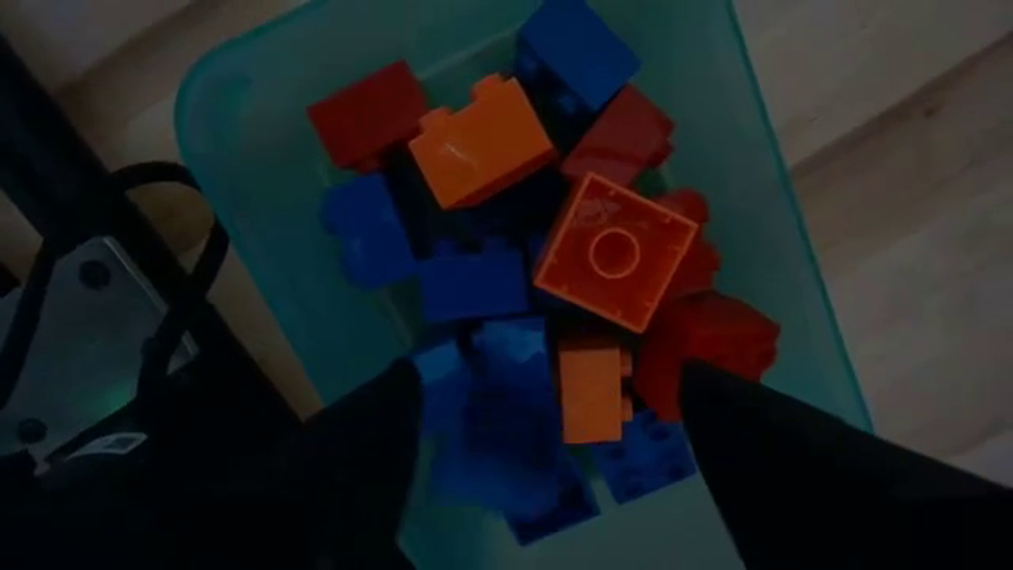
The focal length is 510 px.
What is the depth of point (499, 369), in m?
0.161
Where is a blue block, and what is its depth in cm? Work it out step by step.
Pixel: (360, 214)
Opposite edges: (347, 183), (386, 283)
Size in pixels = sqrt((386 - 347)^2 + (283 - 183)^2) = 107 px
Physical size: about 3.2 cm
Depth = focal length * physical size / size in pixels = 510 * 3.2 / 107 = 15.3 cm
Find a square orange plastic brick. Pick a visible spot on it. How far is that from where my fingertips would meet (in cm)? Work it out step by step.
Where the fingertips would meet: pixel (557, 379), depth: about 11.0 cm
Square orange plastic brick: pixel (621, 239), depth: about 13.3 cm
Forward = object depth - fingertip depth = 13.3 - 11.0 = 2.3 cm
Right of the fingertips: about 1.9 cm
Down from the fingertips: about -3.2 cm
Total distance = sqrt(forward^2 + right^2 + down^2) = sqrt(2.3^2 + 1.9^2 + (-3.2)^2) = 4.4 cm
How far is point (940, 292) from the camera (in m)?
0.194
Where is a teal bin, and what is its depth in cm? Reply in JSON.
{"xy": [265, 211], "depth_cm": 14.0}
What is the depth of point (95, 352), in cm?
17.0
